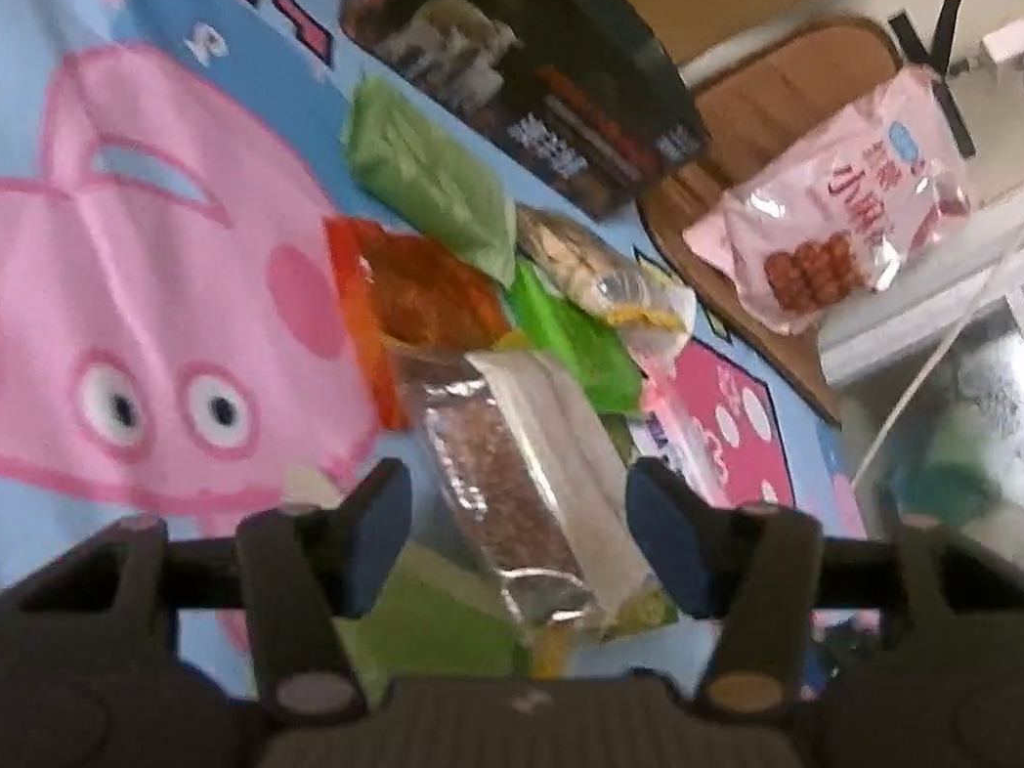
Which is closer to the camera if you compare the blue cartoon-pig bedsheet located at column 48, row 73 and the pink snack bag? blue cartoon-pig bedsheet
How long is the green snack packet located at column 401, row 152 physically? (in inches) Just the number. 3.1
